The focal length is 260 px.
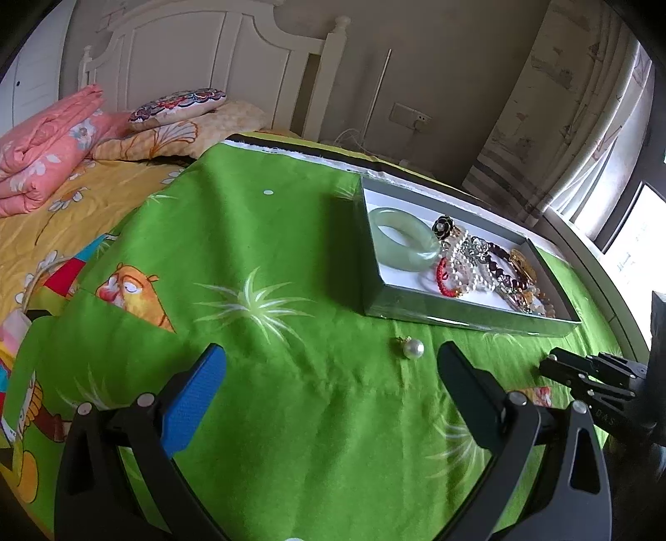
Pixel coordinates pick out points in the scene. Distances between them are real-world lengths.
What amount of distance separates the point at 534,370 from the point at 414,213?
224 millimetres

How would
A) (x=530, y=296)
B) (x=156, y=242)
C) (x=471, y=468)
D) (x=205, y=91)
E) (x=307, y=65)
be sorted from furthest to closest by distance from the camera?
(x=307, y=65), (x=205, y=91), (x=530, y=296), (x=156, y=242), (x=471, y=468)

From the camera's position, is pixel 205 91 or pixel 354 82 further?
pixel 354 82

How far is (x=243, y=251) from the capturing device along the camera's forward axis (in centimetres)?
18.1

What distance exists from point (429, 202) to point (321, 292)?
7.87 inches

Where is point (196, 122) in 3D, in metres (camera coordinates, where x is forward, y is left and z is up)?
(0.608, 0.417, 0.467)

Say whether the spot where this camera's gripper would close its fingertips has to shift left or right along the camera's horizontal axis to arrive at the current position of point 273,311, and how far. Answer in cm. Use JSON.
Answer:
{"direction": "left", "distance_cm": 3.6}

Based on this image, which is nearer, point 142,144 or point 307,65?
point 142,144

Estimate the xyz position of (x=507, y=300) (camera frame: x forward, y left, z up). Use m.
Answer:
(0.230, -0.190, -0.029)

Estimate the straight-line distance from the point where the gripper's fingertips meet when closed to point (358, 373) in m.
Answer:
0.030

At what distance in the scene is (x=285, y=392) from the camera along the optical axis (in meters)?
0.122

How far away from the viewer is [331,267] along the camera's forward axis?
0.200m

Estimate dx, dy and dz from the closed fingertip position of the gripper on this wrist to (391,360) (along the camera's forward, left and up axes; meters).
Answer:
(0.023, -0.038, -0.020)

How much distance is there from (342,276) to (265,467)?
142mm

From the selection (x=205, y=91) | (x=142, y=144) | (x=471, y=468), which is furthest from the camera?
(x=205, y=91)

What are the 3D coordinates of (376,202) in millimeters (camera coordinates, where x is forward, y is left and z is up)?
(285, -51, 82)

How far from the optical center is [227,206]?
0.695 feet

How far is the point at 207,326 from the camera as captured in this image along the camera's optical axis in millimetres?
135

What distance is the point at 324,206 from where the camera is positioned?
0.873 ft

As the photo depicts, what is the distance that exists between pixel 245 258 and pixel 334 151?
0.323 meters

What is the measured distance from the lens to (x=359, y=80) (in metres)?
0.802

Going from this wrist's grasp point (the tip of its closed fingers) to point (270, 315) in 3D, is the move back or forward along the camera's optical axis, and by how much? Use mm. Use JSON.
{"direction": "forward", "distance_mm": 23}

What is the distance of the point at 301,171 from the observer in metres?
0.319

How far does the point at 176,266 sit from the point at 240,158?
0.212 metres

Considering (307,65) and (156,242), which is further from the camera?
(307,65)

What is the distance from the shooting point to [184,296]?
0.144m

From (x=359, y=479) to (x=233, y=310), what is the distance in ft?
0.390
